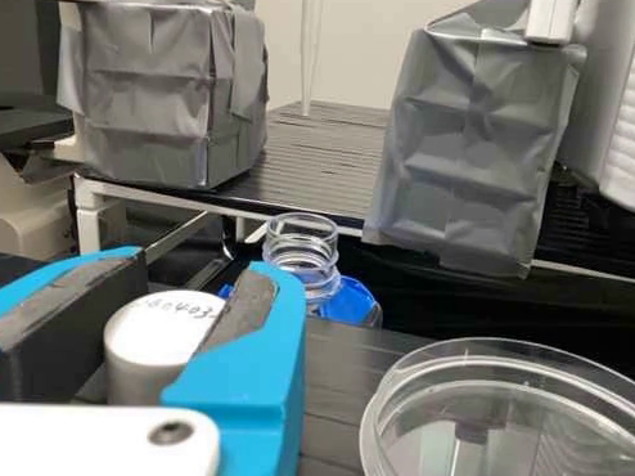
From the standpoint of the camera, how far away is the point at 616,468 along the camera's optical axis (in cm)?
16.1

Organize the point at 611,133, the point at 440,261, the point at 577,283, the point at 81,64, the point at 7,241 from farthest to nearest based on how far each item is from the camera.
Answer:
the point at 577,283, the point at 7,241, the point at 81,64, the point at 440,261, the point at 611,133

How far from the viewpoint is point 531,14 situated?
0.839 ft

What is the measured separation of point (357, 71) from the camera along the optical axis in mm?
949

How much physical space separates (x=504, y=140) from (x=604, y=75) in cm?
7.1

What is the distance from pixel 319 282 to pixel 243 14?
21.5cm

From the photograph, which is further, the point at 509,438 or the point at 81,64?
the point at 81,64

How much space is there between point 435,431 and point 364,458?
3.5 cm

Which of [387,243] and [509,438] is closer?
[509,438]

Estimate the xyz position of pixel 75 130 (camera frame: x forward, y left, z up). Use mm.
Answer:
(403, 167, 75)

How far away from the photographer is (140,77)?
355 millimetres

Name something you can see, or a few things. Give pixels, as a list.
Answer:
- white cap (162, 335)

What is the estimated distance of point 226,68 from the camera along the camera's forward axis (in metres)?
0.362

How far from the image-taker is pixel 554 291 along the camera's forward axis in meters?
0.577

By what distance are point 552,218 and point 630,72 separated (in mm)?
128

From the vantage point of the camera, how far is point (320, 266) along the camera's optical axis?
267mm

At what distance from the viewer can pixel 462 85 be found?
0.914 feet

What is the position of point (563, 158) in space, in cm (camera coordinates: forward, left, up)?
(34.0, -15.3, 4.9)
